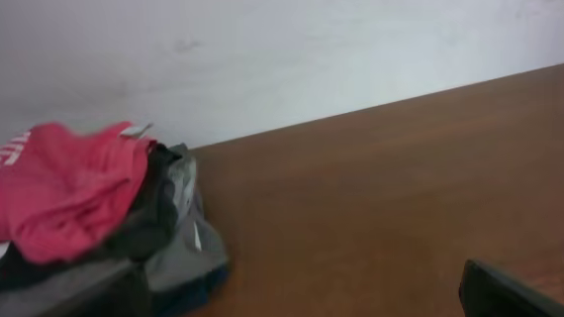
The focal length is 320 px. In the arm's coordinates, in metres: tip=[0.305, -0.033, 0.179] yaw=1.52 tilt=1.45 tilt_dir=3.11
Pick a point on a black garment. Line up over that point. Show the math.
Black garment: at (142, 235)
Going straight down, the gripper lands: below the picture
Error right in the picture: about -0.157 m
Error up in the picture: about 0.134 m
Picture right, in the arm's axes = (cos(yaw), sin(yaw)) = (cos(1.52), sin(1.52)) = (0.051, 0.999)
Picture up, in the arm's axes = (-sin(yaw), cos(yaw)) = (-0.999, 0.051)
Move = error right * picture right + error up * picture up = -0.157 * (0.051, 0.999) + 0.134 * (-0.999, 0.051) = (-0.142, -0.150) m
Target = tip + move = (0.305, -0.033) + (-0.142, -0.150) = (0.163, -0.183) m
Distance to move = sqrt((-0.142)^2 + (-0.150)^2) = 0.207 m
Lined up before the move (within 0.02 m)? 0.207 >= 0.02, so no
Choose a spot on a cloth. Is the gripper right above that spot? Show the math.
Cloth: at (65, 175)
Going straight down, the gripper lands: below the picture
Error right in the picture: about -0.264 m
Error up in the picture: about 0.207 m
Picture right, in the arm's axes = (cos(yaw), sin(yaw)) = (cos(1.52), sin(1.52)) = (0.051, 0.999)
Picture up, in the arm's axes = (-sin(yaw), cos(yaw)) = (-0.999, 0.051)
Move = error right * picture right + error up * picture up = -0.264 * (0.051, 0.999) + 0.207 * (-0.999, 0.051) = (-0.220, -0.253) m
Target = tip + move = (0.305, -0.033) + (-0.220, -0.253) = (0.085, -0.286) m
Distance to move = sqrt((-0.220)^2 + (-0.253)^2) = 0.335 m
Lined up (within 0.02 m)? 0.335 >= 0.02, so no
